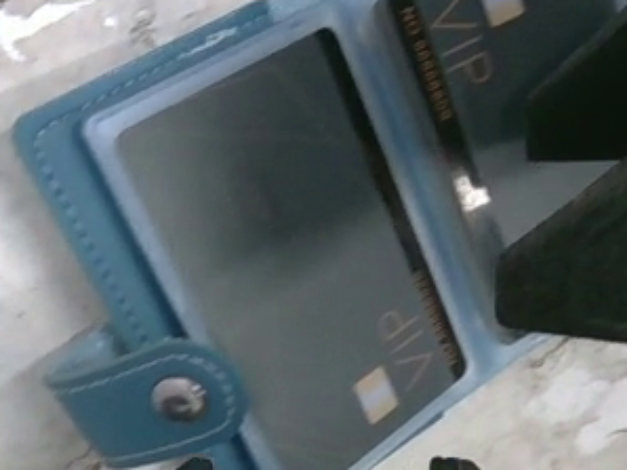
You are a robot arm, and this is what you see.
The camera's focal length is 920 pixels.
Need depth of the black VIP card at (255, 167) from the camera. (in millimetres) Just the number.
180
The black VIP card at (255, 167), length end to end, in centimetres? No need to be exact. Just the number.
8
